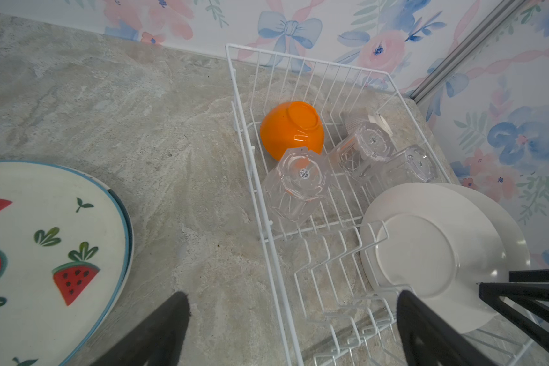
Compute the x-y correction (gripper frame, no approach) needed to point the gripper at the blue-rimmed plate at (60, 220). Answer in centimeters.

Left: 23.7 cm / down: 4.5 cm.

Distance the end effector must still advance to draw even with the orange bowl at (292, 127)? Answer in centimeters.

26.9 cm.

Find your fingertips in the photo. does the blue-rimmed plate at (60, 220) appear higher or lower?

Higher.

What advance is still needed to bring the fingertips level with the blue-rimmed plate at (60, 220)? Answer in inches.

4.7 in.

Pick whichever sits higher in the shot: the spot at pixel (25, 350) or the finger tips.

The finger tips.

